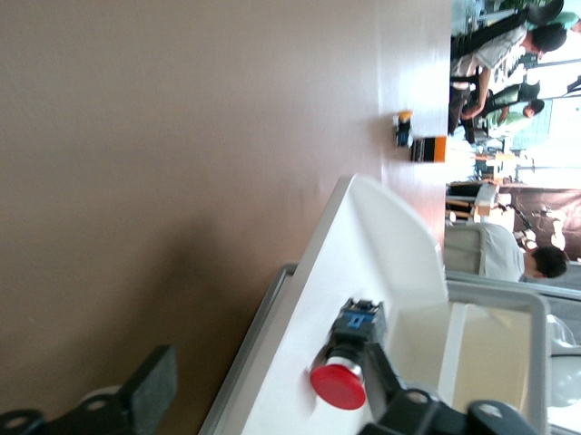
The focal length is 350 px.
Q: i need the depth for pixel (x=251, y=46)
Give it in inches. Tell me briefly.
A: The depth is 14.9 inches.
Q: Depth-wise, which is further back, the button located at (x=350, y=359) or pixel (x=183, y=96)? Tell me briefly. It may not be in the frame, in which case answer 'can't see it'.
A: It would be pixel (x=183, y=96).
